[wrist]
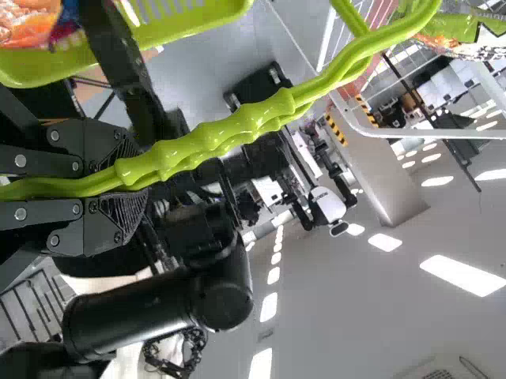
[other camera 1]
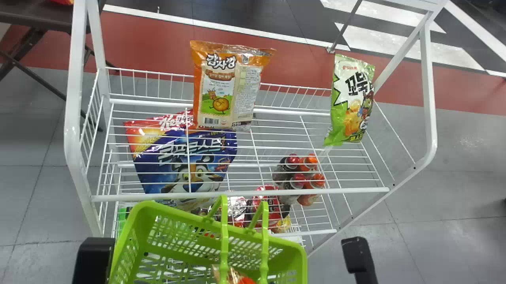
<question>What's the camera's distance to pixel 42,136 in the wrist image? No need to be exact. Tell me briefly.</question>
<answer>15 cm or so.</answer>
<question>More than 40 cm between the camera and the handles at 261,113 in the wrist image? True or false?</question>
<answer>False</answer>
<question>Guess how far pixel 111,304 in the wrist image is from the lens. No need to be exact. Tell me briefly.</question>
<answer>Close to 36 cm.</answer>
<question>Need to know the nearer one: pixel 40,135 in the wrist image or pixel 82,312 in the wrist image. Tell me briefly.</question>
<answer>Should be pixel 40,135 in the wrist image.</answer>
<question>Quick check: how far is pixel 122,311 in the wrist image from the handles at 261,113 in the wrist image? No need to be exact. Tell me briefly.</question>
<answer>Estimated: 31 cm.</answer>
